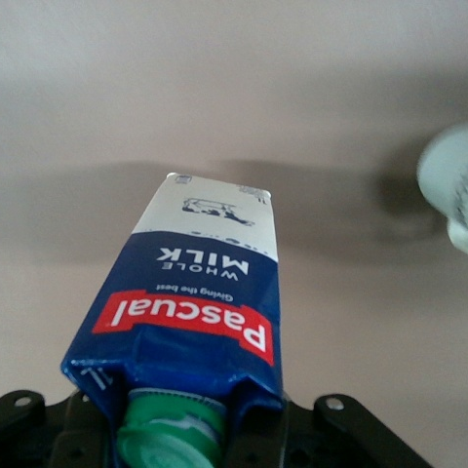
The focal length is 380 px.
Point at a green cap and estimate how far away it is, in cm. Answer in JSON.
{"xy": [173, 429], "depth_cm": 9.9}
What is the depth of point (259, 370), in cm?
10.6
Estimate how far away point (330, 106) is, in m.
0.319
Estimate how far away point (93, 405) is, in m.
0.109
